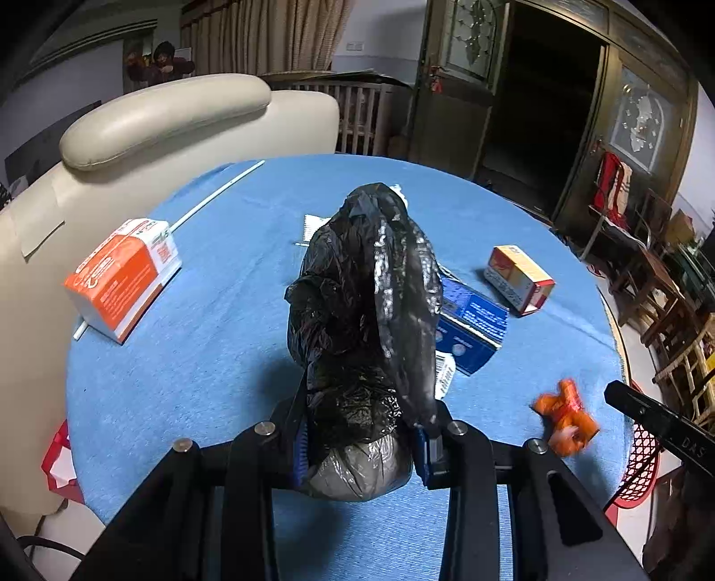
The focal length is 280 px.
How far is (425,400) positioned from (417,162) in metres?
2.04

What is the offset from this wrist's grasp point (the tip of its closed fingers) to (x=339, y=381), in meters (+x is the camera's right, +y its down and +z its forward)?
(-0.006, -0.009, -0.039)

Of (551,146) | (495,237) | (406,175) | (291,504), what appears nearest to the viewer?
(291,504)

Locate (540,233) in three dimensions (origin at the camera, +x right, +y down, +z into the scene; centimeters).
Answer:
(39.2, -15.6, 47.8)

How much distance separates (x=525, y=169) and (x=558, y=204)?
3.794 feet

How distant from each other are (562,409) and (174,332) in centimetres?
38.0

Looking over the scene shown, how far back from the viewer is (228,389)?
202mm

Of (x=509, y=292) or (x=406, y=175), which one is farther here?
(x=406, y=175)

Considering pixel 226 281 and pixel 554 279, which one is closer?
pixel 226 281

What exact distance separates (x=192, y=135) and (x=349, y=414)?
2.087ft

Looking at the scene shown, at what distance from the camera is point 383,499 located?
0.508 ft

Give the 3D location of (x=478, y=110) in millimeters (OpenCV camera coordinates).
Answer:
(968, -1556, 1608)

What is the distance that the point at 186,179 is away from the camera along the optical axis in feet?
1.55

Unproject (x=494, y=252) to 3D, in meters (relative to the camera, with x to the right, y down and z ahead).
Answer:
(0.172, -0.067, 0.308)

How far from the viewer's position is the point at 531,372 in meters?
0.24

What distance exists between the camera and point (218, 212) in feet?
1.31

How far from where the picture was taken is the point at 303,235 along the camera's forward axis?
363 mm

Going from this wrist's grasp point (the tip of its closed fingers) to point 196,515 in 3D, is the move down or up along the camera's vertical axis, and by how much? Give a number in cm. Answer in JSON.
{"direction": "down", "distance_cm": 1.8}

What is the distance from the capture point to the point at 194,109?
367 mm

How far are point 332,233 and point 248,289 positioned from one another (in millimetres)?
212

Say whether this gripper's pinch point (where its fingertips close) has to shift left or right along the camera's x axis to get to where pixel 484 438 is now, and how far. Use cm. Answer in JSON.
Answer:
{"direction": "right", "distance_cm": 3.9}

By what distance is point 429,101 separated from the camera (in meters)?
1.39

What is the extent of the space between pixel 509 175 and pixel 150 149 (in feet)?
12.62

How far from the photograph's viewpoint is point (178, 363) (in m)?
0.21

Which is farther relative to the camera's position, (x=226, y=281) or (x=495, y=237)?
(x=495, y=237)

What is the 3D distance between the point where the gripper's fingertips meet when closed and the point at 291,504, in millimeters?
110

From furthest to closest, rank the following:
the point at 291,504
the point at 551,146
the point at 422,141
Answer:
the point at 551,146
the point at 422,141
the point at 291,504
